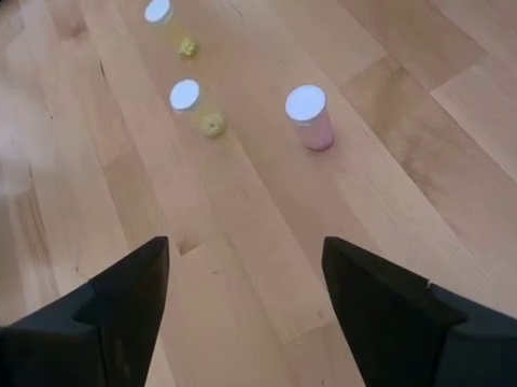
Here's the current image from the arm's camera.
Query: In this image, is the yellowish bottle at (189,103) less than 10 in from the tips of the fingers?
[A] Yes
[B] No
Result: [A]
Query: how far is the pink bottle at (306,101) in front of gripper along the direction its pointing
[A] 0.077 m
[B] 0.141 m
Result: [B]
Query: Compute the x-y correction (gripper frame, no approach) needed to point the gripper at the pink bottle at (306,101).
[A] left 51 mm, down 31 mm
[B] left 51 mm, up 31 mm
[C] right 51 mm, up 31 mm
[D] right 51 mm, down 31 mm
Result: [C]
